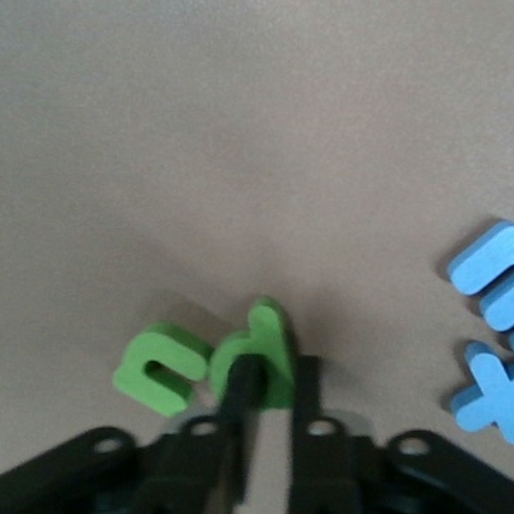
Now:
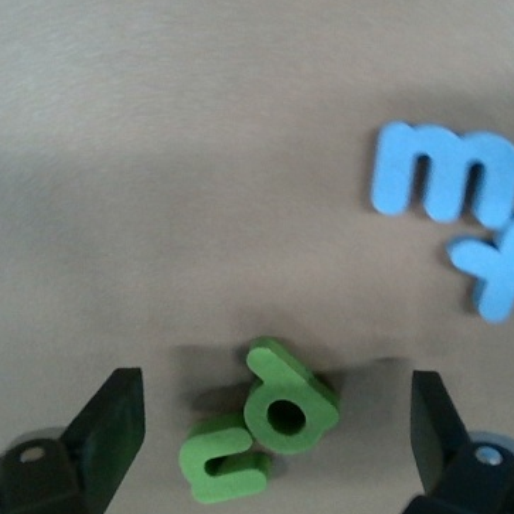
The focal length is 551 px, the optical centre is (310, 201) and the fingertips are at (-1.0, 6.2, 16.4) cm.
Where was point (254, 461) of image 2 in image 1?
[185, 391]
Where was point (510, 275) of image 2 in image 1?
[502, 404]
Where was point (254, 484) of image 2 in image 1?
[169, 407]
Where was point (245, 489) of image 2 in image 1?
[159, 405]
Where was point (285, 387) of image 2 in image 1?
[266, 354]
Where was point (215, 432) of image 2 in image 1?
[181, 346]
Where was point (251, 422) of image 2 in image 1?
[215, 362]
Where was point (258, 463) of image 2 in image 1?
[186, 395]
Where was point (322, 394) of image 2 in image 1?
[288, 381]
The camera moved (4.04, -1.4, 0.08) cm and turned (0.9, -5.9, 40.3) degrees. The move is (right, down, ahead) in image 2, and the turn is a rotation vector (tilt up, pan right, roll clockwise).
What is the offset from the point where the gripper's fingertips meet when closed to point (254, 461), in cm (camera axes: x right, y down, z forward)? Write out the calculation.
Match in image 1: (185, 391)
Lens distortion: small
Without the rotation = (185, 391) rotated by (-0.9, 5.9, -40.3) degrees = (393, 416)
Shift in x = 393 - 254 = 139 px
Pixels from centre = 393 - 310 = 83 px
Depth = (focal length · move right - pixels from centre · move ahead) / shift = (551 · 4.04 - 83 · 0.08) / 139 = (2226.04 - 6.64) / 139 = 2219.4 / 139 = 16.0 cm
Right of the camera = (x - centre x) · depth / focal length = (254 - 310) · 16.0 / 551 = -1.6 cm
Down from the camera = (y - centre y) · depth / focal length = (461 - 201) · 16.0 / 551 = 7.5 cm
Offset = (right, down, depth) - fingertips = (-1.6, 7.5, 16.0) - (-1.0, 6.2, 16.4) = (-0.6, 1.3, -0.4) cm
Between the fingers? maybe
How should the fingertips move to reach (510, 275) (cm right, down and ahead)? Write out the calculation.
Match in image 1: (502, 404)
Lens distortion: small
Without the rotation = (502, 404) rotated by (-0.9, 5.9, -40.3) degrees = (660, 222)
Shift in x = 660 - 510 = 150 px
Pixels from centre = 660 - 310 = 350 px
Depth = (focal length · move right - pixels from centre · move ahead) / shift = (551 · 4.04 - 350 · 0.08) / 150 = (2226.04 - 28) / 150 = 2198.04 / 150 = 14.7 cm
Right of the camera = (x - centre x) · depth / focal length = (510 - 310) · 14.7 / 551 = 5.3 cm
Down from the camera = (y - centre y) · depth / focal length = (275 - 201) · 14.7 / 551 = 2.0 cm
Offset = (right, down, depth) - fingertips = (5.3, 2.0, 14.7) - (-1.0, 6.2, 16.4) = (6.3, -4.2, -1.7) cm
Between the fingers? no
